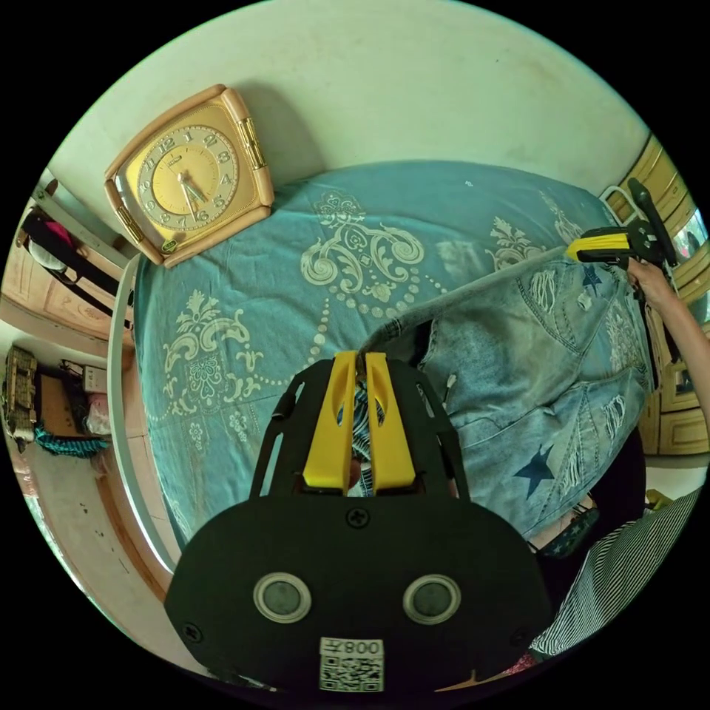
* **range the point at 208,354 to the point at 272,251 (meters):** 0.27
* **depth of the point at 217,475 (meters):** 0.34
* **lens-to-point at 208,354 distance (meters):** 0.38
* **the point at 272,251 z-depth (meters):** 0.41
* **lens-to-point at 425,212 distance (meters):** 0.41
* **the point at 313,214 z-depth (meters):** 0.42
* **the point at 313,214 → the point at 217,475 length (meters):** 0.63
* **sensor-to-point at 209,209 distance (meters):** 0.37
